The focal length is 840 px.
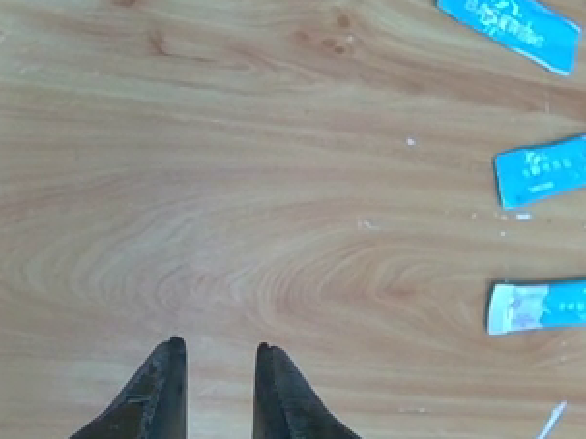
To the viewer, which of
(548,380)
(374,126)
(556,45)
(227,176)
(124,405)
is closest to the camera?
(124,405)

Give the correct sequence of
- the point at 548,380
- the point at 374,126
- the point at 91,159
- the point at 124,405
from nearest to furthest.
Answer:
the point at 124,405, the point at 91,159, the point at 374,126, the point at 548,380

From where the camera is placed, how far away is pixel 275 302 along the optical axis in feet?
1.14

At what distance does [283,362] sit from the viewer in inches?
5.24

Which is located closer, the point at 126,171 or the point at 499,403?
the point at 126,171

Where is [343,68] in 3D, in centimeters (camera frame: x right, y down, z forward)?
(2.0, -6.1, 34.8)

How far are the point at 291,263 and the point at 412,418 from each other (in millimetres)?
97

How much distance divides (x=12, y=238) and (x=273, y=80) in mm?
119

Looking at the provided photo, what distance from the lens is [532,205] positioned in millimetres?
395

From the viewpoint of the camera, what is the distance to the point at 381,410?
1.228ft

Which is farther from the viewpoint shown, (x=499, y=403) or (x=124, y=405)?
(x=499, y=403)

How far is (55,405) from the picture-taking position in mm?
313

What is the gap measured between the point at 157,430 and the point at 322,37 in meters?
0.26

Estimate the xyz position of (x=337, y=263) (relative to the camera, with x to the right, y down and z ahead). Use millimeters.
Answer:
(18, 19, 357)

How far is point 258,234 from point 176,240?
34 mm

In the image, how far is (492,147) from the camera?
383mm

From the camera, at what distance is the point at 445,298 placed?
1.251 ft

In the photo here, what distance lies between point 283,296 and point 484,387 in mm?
115

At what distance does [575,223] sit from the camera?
1.335 feet

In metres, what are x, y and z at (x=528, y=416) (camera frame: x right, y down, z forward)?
(0.113, 0.096, 0.409)

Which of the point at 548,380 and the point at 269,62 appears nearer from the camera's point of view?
the point at 269,62

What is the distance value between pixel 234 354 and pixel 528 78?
0.592ft

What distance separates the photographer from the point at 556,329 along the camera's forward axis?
409mm
